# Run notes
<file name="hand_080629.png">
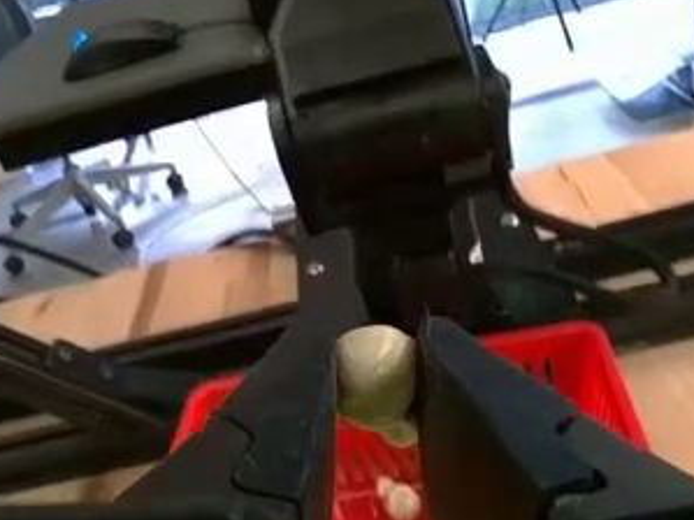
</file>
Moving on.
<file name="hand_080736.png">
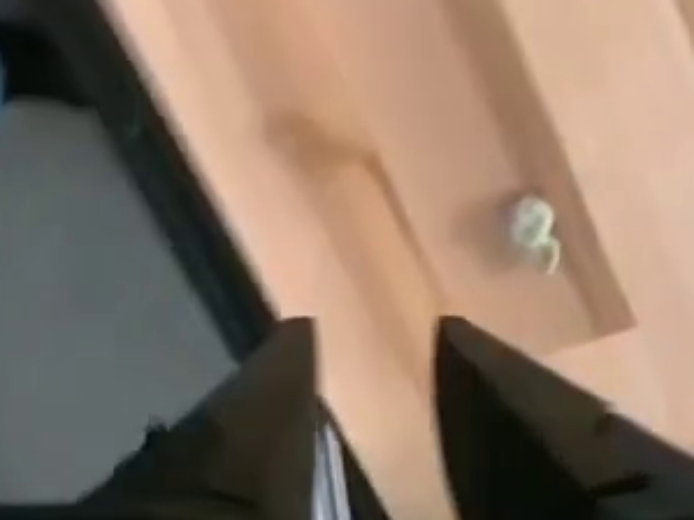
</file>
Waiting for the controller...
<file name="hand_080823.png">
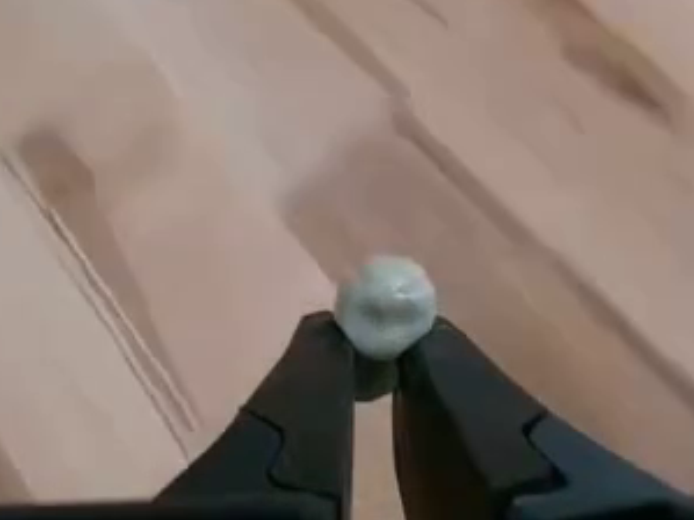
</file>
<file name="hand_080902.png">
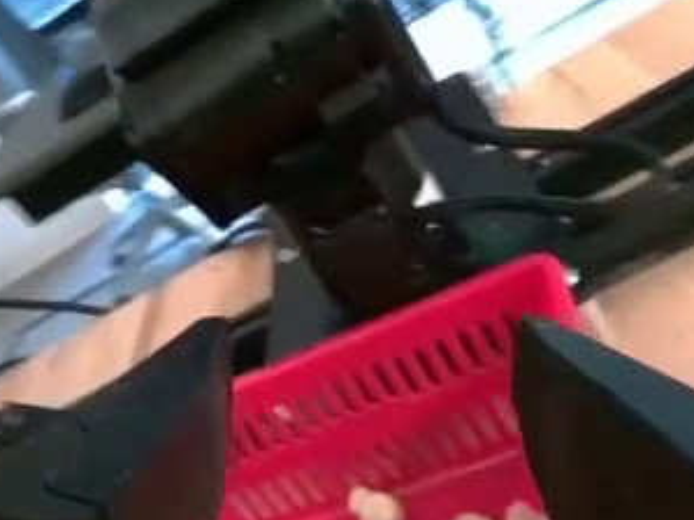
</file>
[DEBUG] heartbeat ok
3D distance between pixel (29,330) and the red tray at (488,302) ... 2949 mm.
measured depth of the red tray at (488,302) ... 213 mm.
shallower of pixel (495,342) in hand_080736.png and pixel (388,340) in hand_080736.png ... Pixel (495,342) in hand_080736.png.
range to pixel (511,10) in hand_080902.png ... 2729 mm.
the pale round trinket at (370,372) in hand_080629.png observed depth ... 102 mm.
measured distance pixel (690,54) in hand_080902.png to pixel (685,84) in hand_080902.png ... 66 mm.
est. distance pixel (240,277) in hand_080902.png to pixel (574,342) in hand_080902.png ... 336 mm.
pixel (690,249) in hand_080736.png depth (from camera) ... 194 mm.
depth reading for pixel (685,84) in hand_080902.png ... 302 mm.
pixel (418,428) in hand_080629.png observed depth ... 100 mm.
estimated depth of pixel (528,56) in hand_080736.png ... 184 mm.
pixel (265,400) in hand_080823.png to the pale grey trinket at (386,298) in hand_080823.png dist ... 26 mm.
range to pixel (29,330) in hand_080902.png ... 2862 mm.
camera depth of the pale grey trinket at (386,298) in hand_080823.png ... 98 mm.
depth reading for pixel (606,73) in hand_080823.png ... 175 mm.
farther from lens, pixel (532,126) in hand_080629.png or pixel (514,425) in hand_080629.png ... Pixel (532,126) in hand_080629.png.
